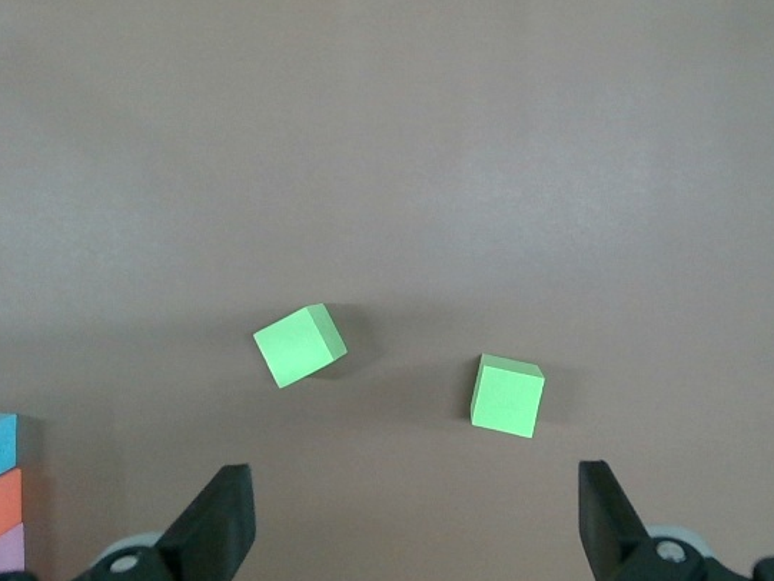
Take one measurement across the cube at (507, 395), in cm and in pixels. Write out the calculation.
Physical span ≈ 6.2 cm
Edge pixels: (475, 389), (538, 402)
Span in the image = √((538 - 475)² + (402 - 389)²) = 64 px
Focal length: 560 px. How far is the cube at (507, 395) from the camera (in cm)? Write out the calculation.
Distance from the camera = focal length · physical span / span in the image = 560 · 6.2 / 64 = 54.2 cm
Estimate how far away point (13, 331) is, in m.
0.593
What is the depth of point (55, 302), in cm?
59.1
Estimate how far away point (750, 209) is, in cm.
57.5
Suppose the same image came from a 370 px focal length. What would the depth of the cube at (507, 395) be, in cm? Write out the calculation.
Distance from the camera = focal length · physical span / span in the image = 370 · 6.2 / 64 = 35.8 cm
